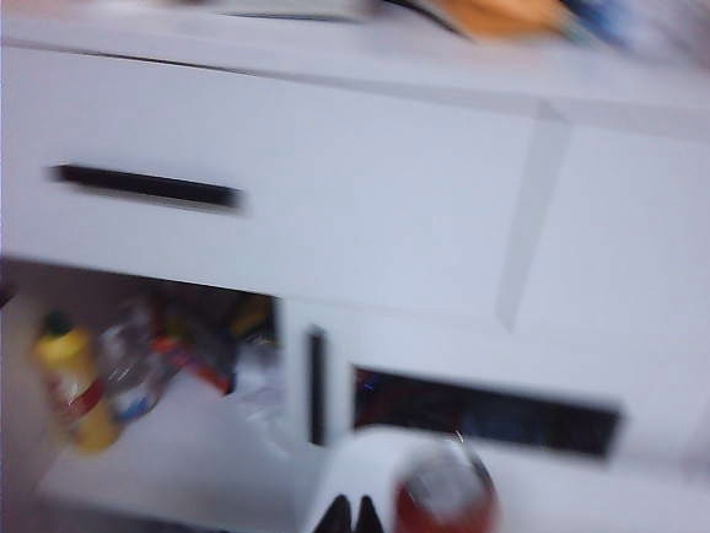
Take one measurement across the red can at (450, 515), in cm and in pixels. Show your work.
Real span ≈ 5.8 cm
Opposite edges: (397, 515), (494, 515)
Apparent span = 494 − 397 = 97 px
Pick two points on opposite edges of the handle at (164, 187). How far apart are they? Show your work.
Real span ≈ 14.9 cm
Opposite edges: (52, 172), (236, 198)
Apparent span = √((236 − 52)² + (198 − 172)²) = 186 px
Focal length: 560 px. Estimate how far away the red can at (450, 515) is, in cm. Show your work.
Distance from the camera = focal length × real span / apparent span = 560 × 5.8 / 97 = 33.5 cm
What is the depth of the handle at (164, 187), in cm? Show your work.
Distance from the camera = focal length × real span / apparent span = 560 × 14.9 / 186 = 44.9 cm
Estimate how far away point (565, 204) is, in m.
0.40
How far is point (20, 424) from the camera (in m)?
0.72
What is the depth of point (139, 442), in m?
0.84
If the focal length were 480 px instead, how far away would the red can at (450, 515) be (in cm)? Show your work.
Distance from the camera = focal length × real span / apparent span = 480 × 5.8 / 97 = 28.7 cm
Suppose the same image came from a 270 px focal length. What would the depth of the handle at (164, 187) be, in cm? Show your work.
Distance from the camera = focal length × real span / apparent span = 270 × 14.9 / 186 = 21.6 cm
